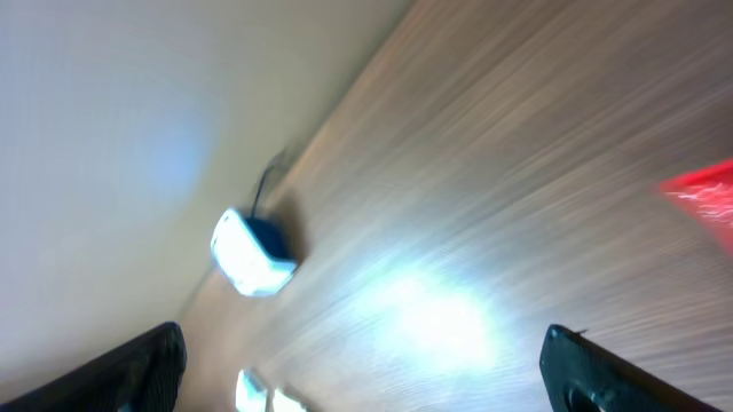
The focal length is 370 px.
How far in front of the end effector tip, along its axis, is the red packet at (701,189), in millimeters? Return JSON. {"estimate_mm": 147}
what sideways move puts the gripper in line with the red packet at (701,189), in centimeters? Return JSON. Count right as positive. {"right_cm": 21.5}
